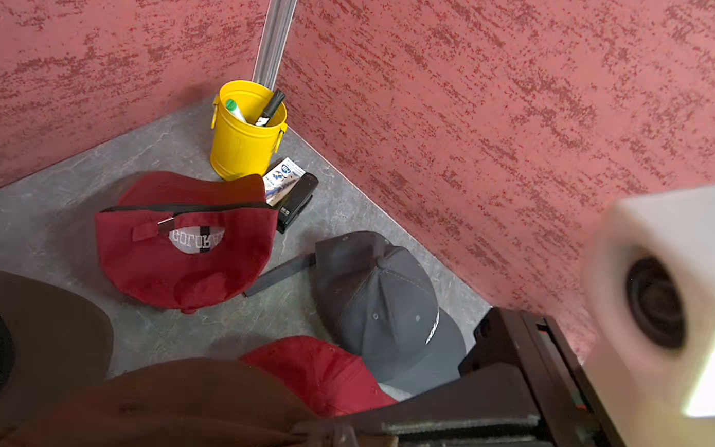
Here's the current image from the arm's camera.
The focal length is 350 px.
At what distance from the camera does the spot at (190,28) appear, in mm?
About 495 mm
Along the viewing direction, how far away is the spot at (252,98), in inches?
About 20.9 in
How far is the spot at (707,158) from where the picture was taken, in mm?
About 471 mm
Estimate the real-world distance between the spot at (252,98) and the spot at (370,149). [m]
About 0.253 m
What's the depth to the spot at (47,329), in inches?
About 11.1 in
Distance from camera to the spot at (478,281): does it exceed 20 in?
Yep
